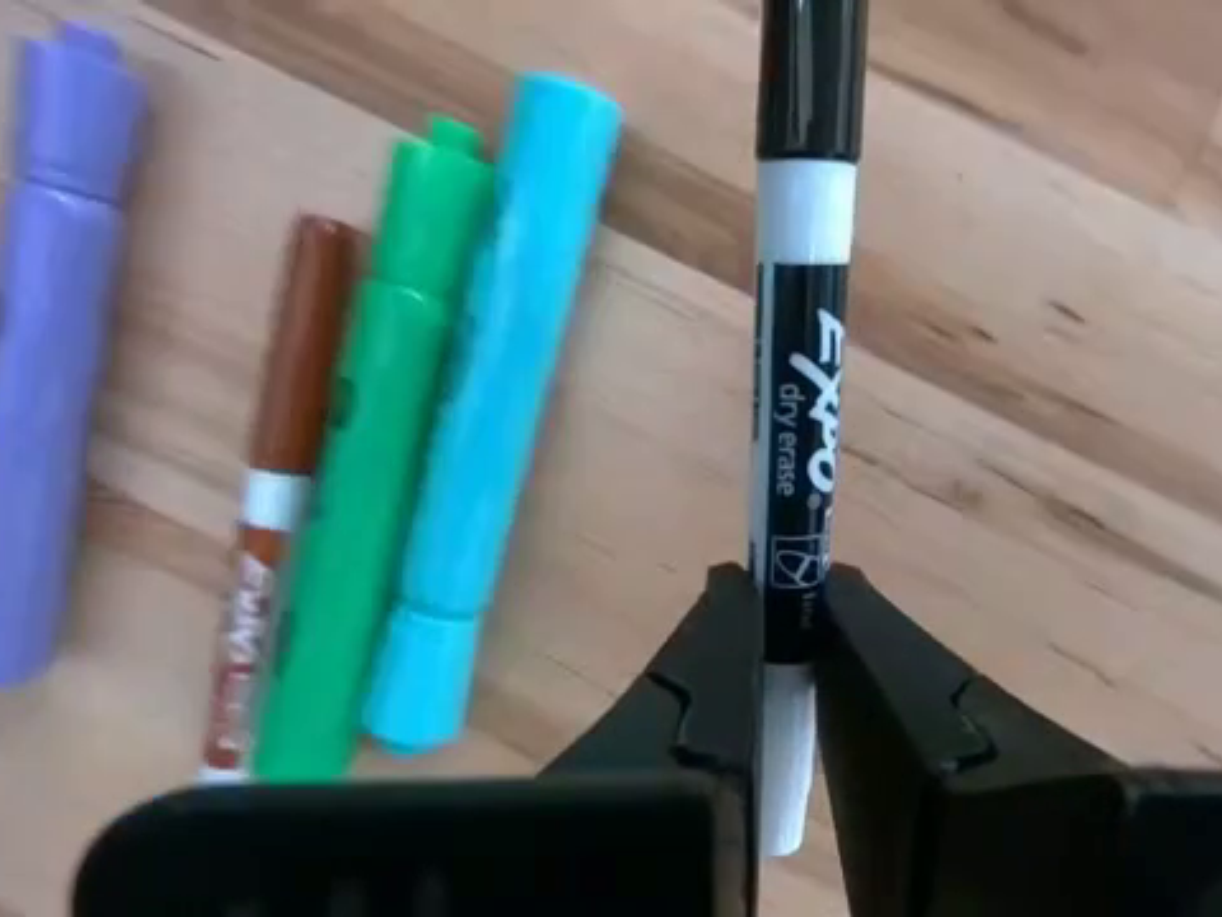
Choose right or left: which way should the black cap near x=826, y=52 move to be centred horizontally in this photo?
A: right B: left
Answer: B
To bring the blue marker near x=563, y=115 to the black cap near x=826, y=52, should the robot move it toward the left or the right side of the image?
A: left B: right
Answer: B
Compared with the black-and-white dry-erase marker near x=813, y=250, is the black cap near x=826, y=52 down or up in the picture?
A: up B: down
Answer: A
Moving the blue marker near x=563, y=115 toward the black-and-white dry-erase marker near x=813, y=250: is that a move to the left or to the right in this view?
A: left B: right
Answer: B
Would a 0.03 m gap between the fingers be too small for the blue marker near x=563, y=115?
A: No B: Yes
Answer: A
